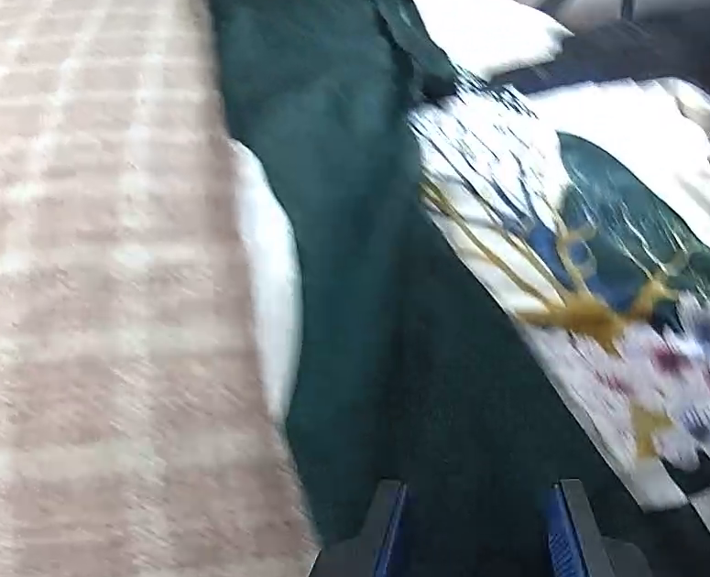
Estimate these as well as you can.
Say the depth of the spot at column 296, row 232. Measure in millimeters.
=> Around 209 mm.
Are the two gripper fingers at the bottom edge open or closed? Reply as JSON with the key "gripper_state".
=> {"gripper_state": "open"}
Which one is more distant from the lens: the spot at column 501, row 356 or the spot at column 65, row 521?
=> The spot at column 501, row 356 is further.
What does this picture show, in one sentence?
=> A gripper is held over a long piece of plain cloth lying between a checked blanket and a white fabric with a colourful print.
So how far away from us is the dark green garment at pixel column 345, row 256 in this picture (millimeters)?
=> Depth: 207 mm.
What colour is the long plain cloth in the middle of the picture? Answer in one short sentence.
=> It is dark green.
